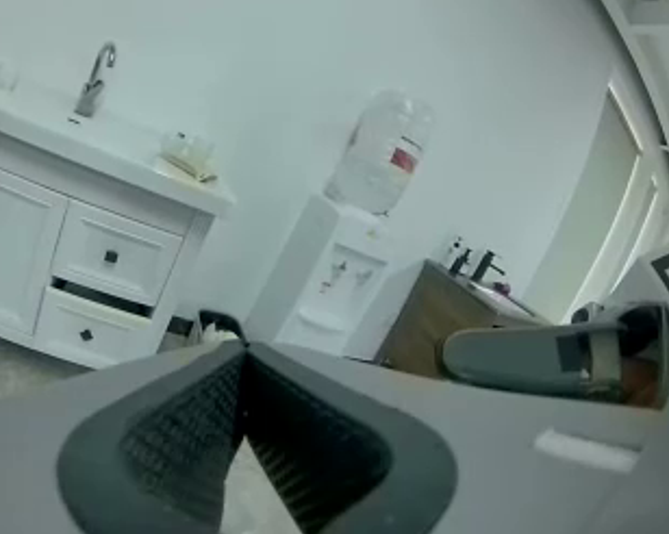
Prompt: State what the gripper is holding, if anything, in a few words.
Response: Nothing, it's empty

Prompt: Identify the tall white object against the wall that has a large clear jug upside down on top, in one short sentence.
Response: It is a water dispenser.

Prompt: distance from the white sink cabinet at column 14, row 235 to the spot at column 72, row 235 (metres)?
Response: 0.153 m

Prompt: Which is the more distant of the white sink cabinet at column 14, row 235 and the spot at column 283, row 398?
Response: The white sink cabinet at column 14, row 235

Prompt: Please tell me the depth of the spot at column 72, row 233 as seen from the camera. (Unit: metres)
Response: 0.596 m

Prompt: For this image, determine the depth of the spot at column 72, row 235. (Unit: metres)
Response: 0.598 m

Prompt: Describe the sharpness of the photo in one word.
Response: Blurry

